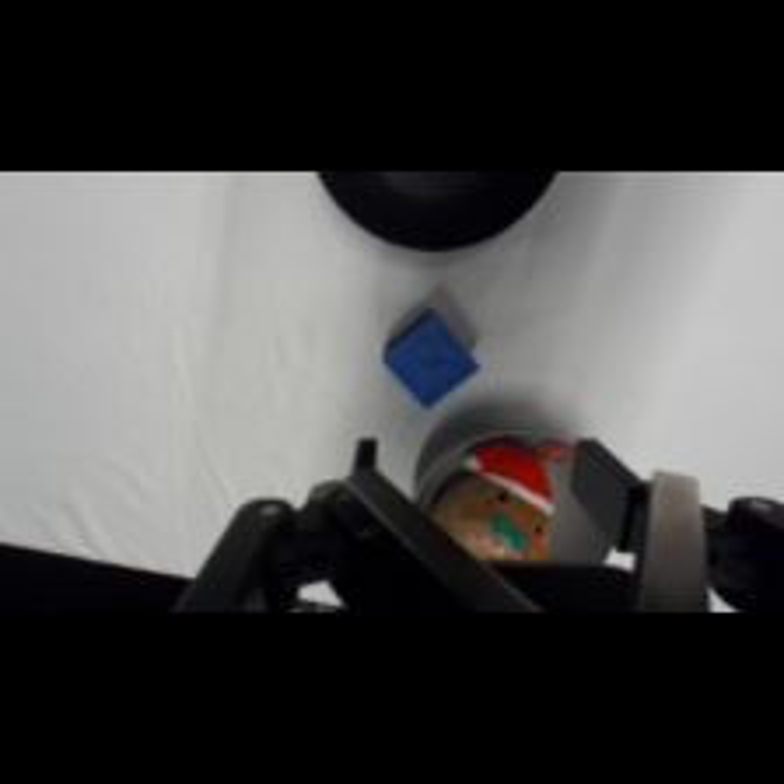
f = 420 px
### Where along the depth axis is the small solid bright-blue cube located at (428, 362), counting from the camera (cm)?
Approximately 32.8 cm.

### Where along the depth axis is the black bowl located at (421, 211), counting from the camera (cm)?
Approximately 33.2 cm.

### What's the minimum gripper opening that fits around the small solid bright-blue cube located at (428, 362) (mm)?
Just about 51 mm.

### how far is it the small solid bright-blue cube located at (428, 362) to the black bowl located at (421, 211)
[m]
roughly 0.119 m

